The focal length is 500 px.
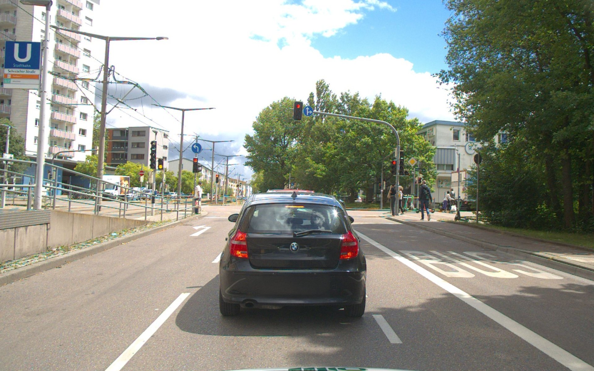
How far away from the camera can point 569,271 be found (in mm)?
9801

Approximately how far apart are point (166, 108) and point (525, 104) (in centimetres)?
4396

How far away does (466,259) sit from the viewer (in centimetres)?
1128

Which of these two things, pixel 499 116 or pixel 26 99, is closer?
pixel 499 116

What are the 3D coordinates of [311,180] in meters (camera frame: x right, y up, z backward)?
(1.31, 0.32, -68.00)

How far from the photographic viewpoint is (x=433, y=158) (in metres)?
62.4

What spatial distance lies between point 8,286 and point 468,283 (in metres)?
7.12

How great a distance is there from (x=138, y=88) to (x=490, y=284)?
83.0 ft

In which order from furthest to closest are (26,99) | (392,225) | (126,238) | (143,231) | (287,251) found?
(26,99)
(392,225)
(143,231)
(126,238)
(287,251)

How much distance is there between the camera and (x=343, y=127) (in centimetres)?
6084

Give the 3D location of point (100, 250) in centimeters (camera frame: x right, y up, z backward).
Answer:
(-455, -147, -1128)

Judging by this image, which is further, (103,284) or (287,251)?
(103,284)

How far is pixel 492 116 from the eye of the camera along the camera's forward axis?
46.1 ft

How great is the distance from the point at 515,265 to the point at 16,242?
31.7ft

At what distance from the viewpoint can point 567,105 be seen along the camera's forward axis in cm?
1318

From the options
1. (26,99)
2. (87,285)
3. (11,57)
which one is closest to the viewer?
(87,285)

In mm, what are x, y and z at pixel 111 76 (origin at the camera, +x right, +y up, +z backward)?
(-11060, 5896, -29028)

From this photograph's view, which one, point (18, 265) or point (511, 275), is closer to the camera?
point (18, 265)

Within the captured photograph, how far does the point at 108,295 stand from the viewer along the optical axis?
270 inches

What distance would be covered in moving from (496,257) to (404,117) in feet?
150

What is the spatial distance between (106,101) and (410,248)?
21545mm

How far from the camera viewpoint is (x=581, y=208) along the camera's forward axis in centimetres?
1930

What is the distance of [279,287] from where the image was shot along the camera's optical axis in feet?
16.8
